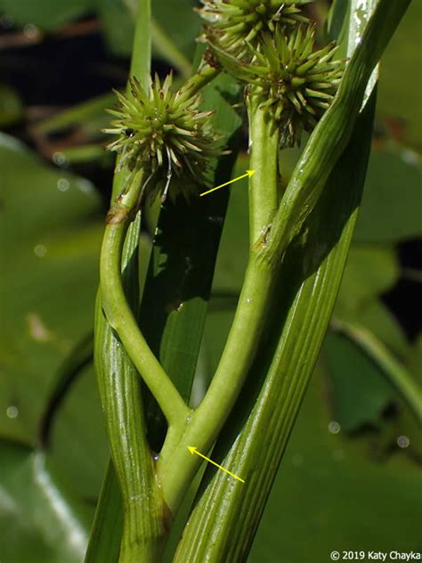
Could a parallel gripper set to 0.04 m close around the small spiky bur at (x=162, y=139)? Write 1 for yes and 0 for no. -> 1
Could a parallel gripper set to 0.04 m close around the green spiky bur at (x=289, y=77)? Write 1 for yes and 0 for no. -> 1
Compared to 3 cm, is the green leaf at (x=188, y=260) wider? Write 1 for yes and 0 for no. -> 0
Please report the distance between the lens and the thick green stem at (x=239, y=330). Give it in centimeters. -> 15.9 cm.
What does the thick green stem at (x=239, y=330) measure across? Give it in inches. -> 0.2 in.
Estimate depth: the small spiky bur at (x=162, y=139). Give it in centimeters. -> 16.6 cm.
